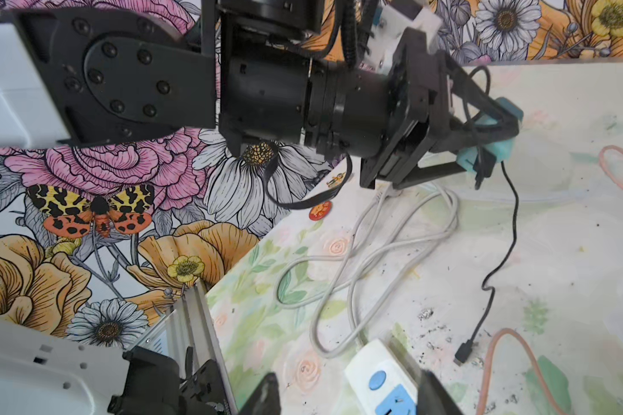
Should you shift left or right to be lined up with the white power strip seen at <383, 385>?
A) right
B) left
A
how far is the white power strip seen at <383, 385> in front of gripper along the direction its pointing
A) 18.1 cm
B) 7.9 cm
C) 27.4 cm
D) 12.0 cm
D
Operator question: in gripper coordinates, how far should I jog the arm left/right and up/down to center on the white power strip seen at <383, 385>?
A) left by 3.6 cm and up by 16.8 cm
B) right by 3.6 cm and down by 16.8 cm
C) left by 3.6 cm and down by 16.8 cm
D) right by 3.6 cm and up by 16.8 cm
B
